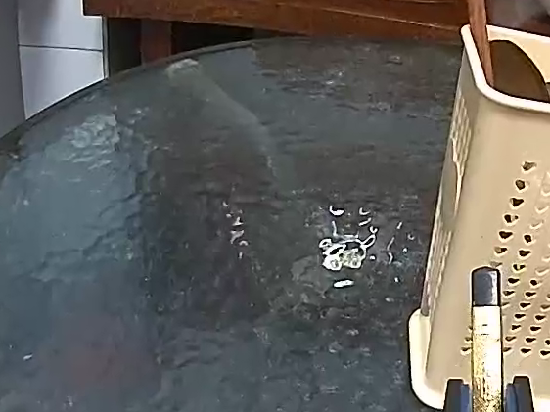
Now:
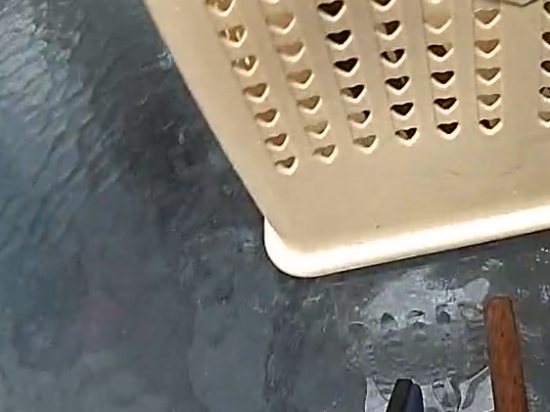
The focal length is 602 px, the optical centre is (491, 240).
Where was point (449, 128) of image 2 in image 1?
[545, 353]
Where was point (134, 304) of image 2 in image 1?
[317, 394]
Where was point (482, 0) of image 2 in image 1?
out of view
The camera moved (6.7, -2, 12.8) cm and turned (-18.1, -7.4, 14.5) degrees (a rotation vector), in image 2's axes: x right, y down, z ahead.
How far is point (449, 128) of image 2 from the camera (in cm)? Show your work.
Match in image 1: (545, 353)
Lens distortion: small
Without the rotation = (545, 353) rotated by (18.1, 7.4, -14.5) degrees = (627, 136)
Shift in x = 627 - 449 = 178 px
Pixels from centre = 627 - 491 = 136 px
Depth = (focal length × move right - pixels from centre × move ahead) / shift = (602 × 6.7 - 136 × 12.8) / 178 = (4033.4 - 1740.8) / 178 = 2292.6 / 178 = 12.9 cm
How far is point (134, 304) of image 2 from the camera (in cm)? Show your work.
Match in image 1: (317, 394)
Lens distortion: too large to triangulate
Estimated depth ≈ 14.9 cm
